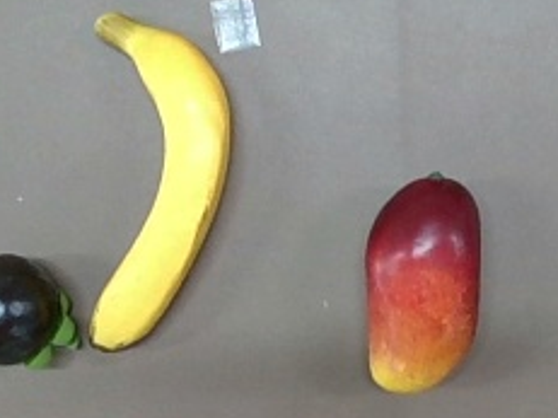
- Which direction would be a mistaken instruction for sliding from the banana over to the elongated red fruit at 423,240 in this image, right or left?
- left
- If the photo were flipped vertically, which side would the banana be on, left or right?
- left
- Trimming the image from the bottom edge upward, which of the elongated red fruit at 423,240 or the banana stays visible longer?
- the banana
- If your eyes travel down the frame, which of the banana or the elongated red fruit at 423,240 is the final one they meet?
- the elongated red fruit
